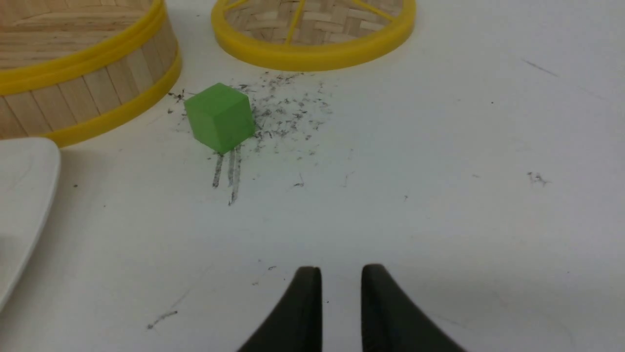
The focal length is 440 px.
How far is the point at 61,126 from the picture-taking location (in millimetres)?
340

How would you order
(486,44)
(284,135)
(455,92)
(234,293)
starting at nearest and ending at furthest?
(234,293) → (284,135) → (455,92) → (486,44)

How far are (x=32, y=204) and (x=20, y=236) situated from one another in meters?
0.03

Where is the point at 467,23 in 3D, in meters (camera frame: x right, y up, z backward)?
(0.154, 0.171, -0.474)

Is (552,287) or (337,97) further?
(337,97)

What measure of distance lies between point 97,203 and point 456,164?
247 millimetres

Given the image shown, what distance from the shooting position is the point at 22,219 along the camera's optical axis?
0.28 m

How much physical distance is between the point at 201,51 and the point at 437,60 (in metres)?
0.24

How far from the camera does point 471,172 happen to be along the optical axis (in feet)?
1.00

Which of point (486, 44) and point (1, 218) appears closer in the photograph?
point (1, 218)

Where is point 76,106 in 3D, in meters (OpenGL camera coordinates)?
(-0.186, 0.058, -0.337)

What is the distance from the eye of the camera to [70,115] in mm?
338

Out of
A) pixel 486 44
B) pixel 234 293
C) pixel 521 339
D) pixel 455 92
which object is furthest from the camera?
pixel 486 44

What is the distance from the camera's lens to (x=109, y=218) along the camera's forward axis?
0.952 ft

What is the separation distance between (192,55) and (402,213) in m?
0.29

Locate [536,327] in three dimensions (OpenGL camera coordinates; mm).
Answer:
(106, -71, -220)

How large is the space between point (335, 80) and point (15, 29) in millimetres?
334

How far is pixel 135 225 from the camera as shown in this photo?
284 millimetres

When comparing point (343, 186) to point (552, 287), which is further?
point (343, 186)

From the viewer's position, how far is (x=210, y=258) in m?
0.26

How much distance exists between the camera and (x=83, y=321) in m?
0.23

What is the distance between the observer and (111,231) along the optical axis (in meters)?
0.28

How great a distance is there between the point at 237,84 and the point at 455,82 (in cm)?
19.6
